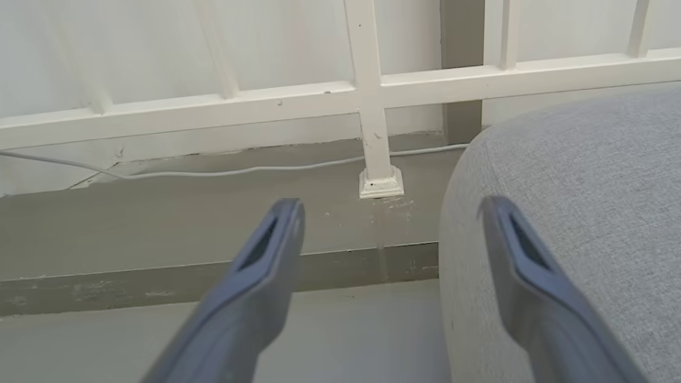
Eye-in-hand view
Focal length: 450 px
Quick one: how much further out is pixel (13,210) than pixel (259,324)?
[A] 38.9 cm [B] 76.5 cm
B
Camera-to-pixel (67,136) range?
[A] 35.3 cm [B] 68.9 cm
B
What's the camera depth reading for pixel (49,82)?
[A] 52.4 cm [B] 88.3 cm [C] 31.1 cm [D] 148.8 cm
B
How far would I have to move to get from pixel (387,45) to pixel (5,219) in a straight line?
[A] 385.2 cm [B] 75.6 cm [C] 223.9 cm [D] 130.1 cm
B
